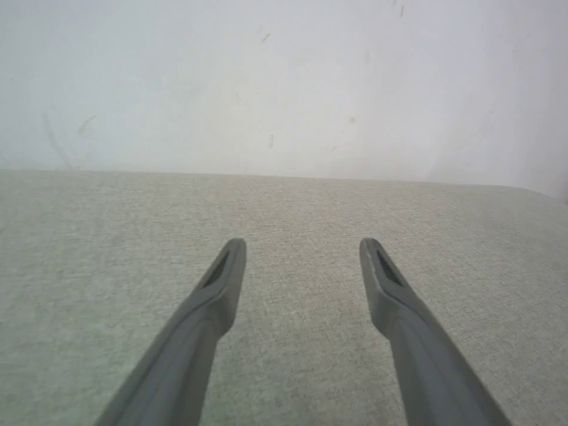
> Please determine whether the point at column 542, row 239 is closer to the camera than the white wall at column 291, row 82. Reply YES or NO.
YES
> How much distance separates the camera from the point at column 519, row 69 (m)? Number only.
0.490
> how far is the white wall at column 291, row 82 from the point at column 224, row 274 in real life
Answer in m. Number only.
0.372
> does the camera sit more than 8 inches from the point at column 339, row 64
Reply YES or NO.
YES
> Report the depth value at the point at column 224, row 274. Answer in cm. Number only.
8.7
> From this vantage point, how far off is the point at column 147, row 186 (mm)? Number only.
247
